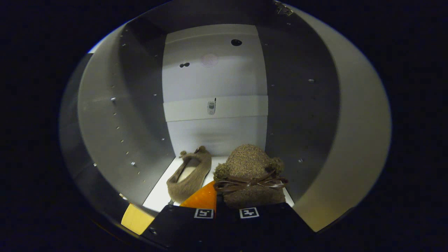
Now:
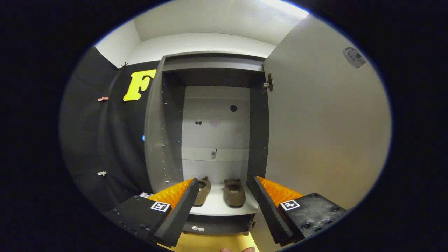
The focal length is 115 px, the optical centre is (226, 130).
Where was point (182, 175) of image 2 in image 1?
[171, 148]
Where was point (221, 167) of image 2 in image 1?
[225, 127]
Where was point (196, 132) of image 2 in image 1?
[182, 78]
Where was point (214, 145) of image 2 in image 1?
[211, 93]
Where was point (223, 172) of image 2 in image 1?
[229, 136]
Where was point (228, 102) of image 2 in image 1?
[227, 36]
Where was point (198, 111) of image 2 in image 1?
[183, 52]
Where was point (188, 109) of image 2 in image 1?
[170, 53]
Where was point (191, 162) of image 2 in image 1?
[180, 125]
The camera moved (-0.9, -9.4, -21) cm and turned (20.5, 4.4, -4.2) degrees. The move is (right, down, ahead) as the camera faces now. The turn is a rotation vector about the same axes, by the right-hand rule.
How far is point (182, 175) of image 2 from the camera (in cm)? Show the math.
Match in image 1: (171, 148)
Lens distortion: too large to triangulate
Estimated depth ≈ 53.0 cm
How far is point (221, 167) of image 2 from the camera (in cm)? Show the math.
Match in image 1: (225, 127)
Lens distortion: too large to triangulate
Estimated depth ≈ 56.3 cm
